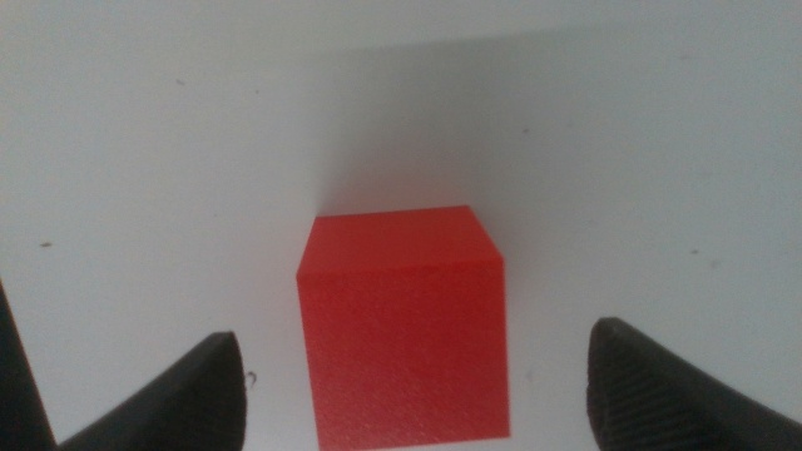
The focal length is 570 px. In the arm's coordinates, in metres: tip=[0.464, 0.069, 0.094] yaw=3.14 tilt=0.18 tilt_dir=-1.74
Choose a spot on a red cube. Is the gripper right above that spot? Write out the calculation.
Red cube: at (402, 268)
Where the gripper would land: (422, 345)
Offset right in the picture ≈ -0.003 m
Offset up in the picture ≈ 0.019 m
Picture right, in the arm's axes = (cos(yaw), sin(yaw)) = (cos(3.14), sin(3.14)) = (-1.000, 0.002)
Picture up, in the arm's axes = (-sin(yaw), cos(yaw)) = (-0.002, -1.000)
Move = offset right × picture right + offset up × picture up = -0.003 × (-1.000, 0.002) + 0.019 × (-0.002, -1.000) = (0.003, -0.019) m
New position = tip + move = (0.464, 0.069) + (0.003, -0.019) = (0.467, 0.050) m
Distance to move = √(0.003² + (-0.019)²) = 0.019 m
Lined up (within 0.02 m)? 0.019 < 0.02, so yes
